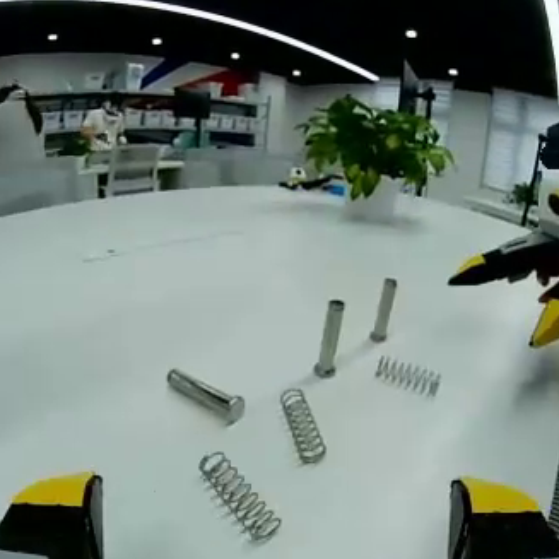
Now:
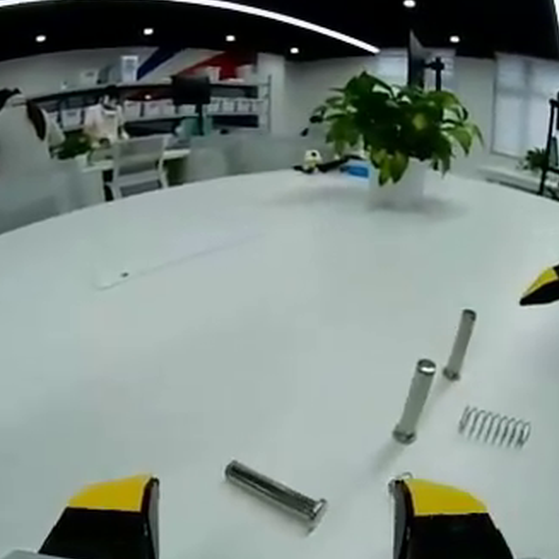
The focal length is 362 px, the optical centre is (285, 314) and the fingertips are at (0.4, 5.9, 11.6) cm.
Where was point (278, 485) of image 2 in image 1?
[207, 387]
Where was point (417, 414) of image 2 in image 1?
[333, 350]
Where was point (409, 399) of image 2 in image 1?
[324, 335]
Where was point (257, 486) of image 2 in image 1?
[190, 387]
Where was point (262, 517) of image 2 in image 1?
[192, 412]
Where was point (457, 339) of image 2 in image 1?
[381, 304]
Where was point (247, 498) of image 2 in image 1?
[182, 398]
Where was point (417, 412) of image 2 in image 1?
[333, 348]
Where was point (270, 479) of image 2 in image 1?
[201, 383]
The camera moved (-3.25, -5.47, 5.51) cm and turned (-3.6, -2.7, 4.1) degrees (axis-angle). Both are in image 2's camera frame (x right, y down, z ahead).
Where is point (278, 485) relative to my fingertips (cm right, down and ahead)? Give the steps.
Same point in image 1: (207, 387)
Lens distortion: too large to triangulate
Depth by eye ≈ 17.7 cm
Right of the camera ≈ -0.3 cm
Down from the camera ≈ 9.0 cm
Offset = (right, down, depth) - fingertips = (-0.3, 9.0, 17.7) - (0.4, 5.9, 11.6) = (-0.7, 3.1, 6.1) cm
Is that point where the fingertips would close? no
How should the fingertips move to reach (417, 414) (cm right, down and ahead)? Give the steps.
Same point in image 1: (333, 350)
Lens distortion: too large to triangulate
Depth by eye ≈ 20.6 cm
Right of the camera ≈ 8.2 cm
Down from the camera ≈ 6.1 cm
Offset = (right, down, depth) - fingertips = (8.2, 6.1, 20.6) - (0.4, 5.9, 11.6) = (7.8, 0.2, 9.0) cm
Is that point where the fingertips would close? no
